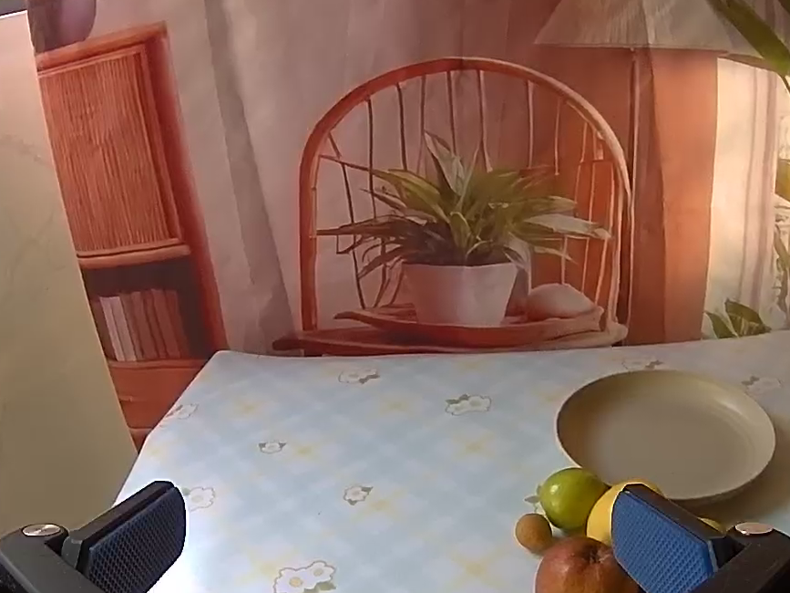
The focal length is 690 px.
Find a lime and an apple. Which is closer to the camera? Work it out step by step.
Lime: at (569, 494), depth ≈ 47.2 cm
Apple: at (583, 589), depth ≈ 37.4 cm
Comparison: 37.4 < 47.2
Answer: apple
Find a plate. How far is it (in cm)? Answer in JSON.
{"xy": [684, 433], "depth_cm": 56.9}
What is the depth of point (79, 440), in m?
1.122
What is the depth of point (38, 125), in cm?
94.6
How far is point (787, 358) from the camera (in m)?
0.669
